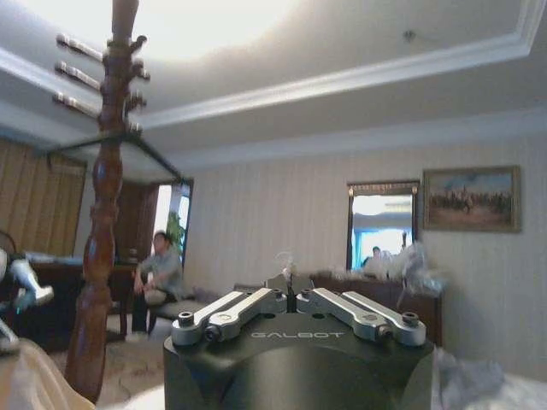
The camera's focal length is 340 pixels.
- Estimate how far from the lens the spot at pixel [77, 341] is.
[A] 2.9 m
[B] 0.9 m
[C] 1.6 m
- [B] 0.9 m
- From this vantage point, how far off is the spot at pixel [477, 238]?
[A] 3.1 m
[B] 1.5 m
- [A] 3.1 m
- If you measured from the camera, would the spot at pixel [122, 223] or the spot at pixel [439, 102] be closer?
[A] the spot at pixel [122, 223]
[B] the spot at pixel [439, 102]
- [B] the spot at pixel [439, 102]
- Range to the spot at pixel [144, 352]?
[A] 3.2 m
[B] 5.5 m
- [A] 3.2 m
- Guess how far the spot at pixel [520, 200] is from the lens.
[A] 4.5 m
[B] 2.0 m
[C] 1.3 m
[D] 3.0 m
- [D] 3.0 m
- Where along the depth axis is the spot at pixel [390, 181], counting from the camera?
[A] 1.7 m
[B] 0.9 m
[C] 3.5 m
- [C] 3.5 m
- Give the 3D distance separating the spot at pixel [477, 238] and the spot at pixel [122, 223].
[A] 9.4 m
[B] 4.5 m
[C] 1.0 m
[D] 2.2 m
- [B] 4.5 m
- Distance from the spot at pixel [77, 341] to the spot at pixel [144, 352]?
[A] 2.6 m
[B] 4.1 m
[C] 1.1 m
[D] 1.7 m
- [A] 2.6 m
